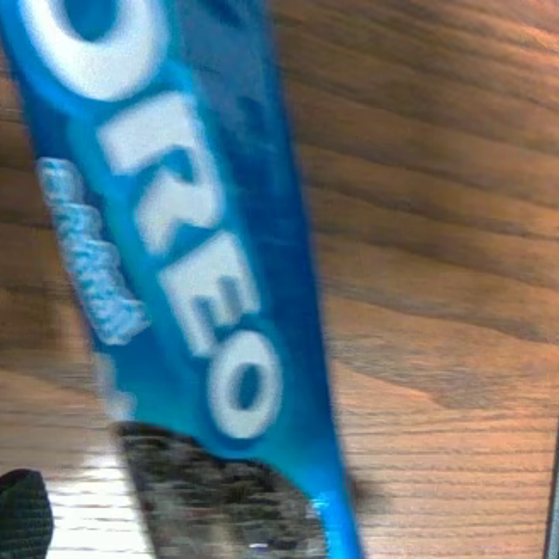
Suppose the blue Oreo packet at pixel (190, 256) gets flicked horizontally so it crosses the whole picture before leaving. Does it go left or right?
Right
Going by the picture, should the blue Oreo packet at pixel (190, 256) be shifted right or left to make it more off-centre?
Left
